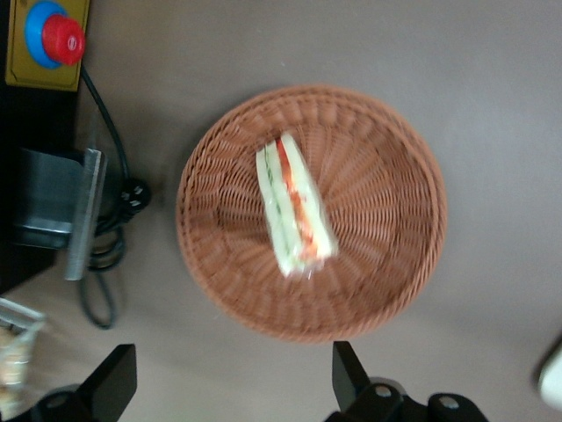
the sandwich at pixel (295, 207) or the basket at pixel (386, 263) farther away	the basket
depth at point (191, 360)	485 millimeters
point (270, 39) distance from lens	374 millimeters
distance between the basket at pixel (386, 263) and point (191, 360)	305 millimeters
